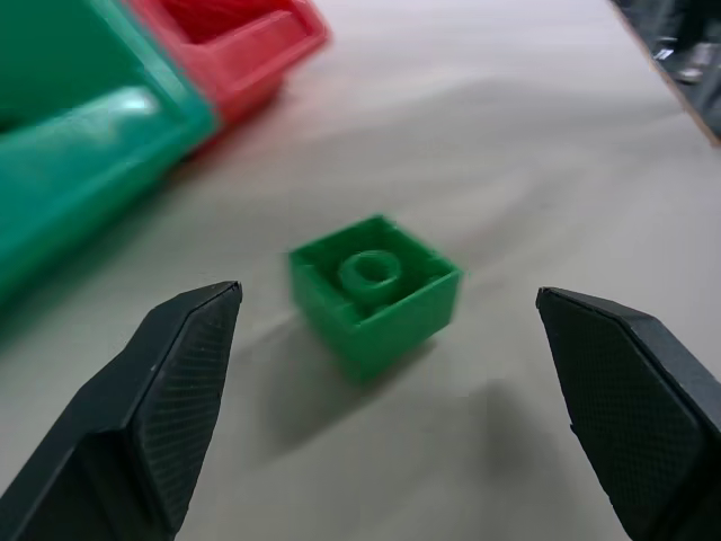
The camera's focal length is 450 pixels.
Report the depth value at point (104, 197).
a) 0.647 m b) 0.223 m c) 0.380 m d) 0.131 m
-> d) 0.131 m
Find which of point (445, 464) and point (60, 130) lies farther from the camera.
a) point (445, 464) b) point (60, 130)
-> b) point (60, 130)
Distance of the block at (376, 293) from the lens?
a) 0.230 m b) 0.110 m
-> b) 0.110 m
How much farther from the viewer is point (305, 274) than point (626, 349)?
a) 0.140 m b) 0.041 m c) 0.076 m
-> b) 0.041 m
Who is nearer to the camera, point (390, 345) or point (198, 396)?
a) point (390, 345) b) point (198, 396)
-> b) point (198, 396)
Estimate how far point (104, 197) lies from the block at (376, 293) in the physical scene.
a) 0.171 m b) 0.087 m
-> b) 0.087 m
